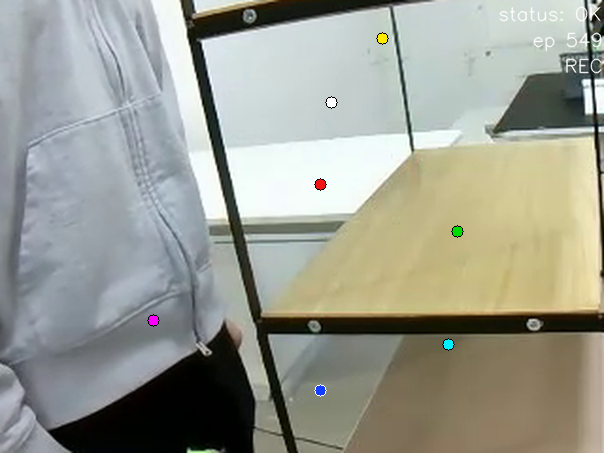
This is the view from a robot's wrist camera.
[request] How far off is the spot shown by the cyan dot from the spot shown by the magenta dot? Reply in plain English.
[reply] About 11.5 inches apart.
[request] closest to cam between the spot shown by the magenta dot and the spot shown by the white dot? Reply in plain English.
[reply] I'd say the spot shown by the magenta dot.
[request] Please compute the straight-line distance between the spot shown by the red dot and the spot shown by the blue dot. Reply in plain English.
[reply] ~40.9 inches
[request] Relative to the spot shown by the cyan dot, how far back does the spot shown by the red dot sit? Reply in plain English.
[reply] Roughly 27.6 inches.
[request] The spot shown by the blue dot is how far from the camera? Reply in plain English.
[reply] About 85.9 inches.
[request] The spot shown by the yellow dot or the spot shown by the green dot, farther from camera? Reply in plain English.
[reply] Farther: the spot shown by the yellow dot
